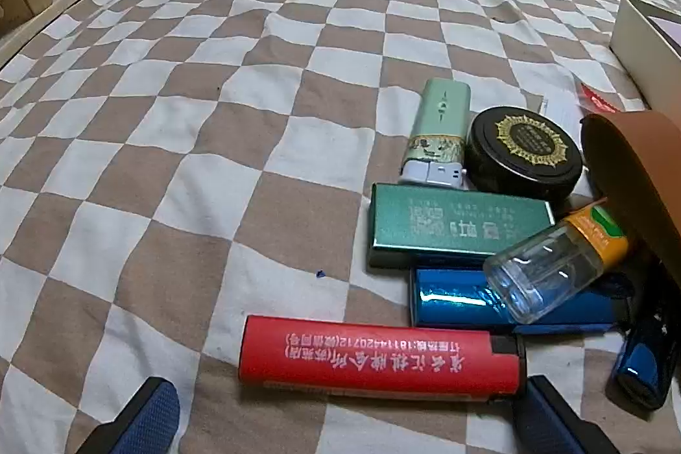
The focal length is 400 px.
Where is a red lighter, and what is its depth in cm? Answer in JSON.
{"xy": [358, 360], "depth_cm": 9.7}
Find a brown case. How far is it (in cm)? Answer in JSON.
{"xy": [639, 157], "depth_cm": 10.4}
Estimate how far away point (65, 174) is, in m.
0.157
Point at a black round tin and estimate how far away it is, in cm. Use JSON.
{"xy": [517, 152], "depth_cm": 13.5}
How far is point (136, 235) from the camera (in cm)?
13.4
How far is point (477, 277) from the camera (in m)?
0.113
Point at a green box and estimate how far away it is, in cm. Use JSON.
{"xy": [416, 225], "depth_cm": 12.4}
